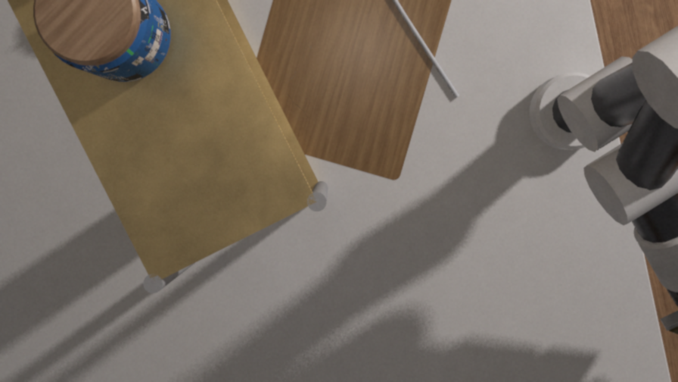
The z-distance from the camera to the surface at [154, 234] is 63.5cm.
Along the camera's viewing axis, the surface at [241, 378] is 93.0cm out.
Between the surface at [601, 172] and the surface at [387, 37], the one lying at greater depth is the surface at [387, 37].
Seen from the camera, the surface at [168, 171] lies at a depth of 63.3cm.
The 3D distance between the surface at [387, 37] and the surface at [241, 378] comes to 45.3cm.
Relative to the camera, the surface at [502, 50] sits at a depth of 91.5cm.
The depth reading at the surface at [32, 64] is 91.0cm.
